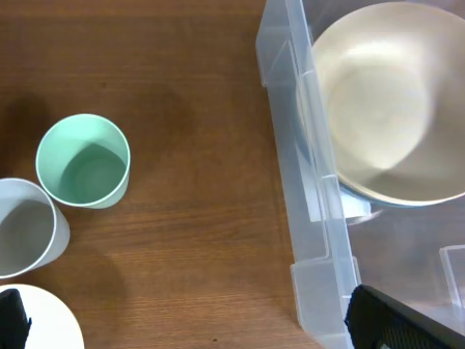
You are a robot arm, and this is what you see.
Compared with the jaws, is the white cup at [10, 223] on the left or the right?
left
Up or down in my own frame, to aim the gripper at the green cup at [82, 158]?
down
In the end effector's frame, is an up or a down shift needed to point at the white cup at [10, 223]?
down
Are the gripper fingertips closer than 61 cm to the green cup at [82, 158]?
Yes
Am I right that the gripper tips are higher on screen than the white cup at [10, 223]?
No
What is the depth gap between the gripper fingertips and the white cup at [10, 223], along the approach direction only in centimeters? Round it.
20
